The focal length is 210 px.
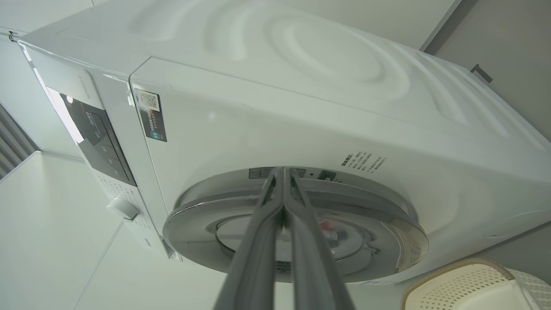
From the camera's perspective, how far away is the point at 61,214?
2.440 ft

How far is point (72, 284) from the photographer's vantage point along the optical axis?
0.639m

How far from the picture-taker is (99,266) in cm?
68.6

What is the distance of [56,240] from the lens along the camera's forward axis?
700mm

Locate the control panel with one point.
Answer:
(99, 133)

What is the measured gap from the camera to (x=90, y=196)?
80.0cm

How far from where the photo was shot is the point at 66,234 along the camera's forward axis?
0.714 m
